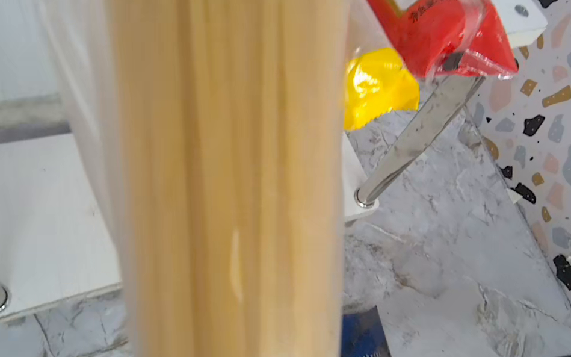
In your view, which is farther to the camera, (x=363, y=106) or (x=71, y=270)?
(x=71, y=270)

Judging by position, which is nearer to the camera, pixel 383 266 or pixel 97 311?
pixel 97 311

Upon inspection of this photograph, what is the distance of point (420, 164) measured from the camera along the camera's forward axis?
2.392 feet

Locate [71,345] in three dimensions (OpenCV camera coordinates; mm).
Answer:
(-248, 181, 437)

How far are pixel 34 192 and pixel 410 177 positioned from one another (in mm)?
561

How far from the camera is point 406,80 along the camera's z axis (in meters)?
0.207

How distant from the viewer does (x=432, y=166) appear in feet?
2.409

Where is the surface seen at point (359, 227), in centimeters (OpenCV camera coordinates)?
(11.2, 7.4, 62.8)

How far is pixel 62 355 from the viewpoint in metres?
0.430

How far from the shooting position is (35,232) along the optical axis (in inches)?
16.83

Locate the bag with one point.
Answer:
(234, 163)

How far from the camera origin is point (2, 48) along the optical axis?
203 mm

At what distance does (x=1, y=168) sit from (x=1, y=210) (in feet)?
0.171

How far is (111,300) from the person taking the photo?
18.65 inches

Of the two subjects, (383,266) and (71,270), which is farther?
(383,266)

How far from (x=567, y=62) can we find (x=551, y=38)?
0.164 ft

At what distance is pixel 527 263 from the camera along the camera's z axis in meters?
0.682

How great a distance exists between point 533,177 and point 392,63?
2.313 ft
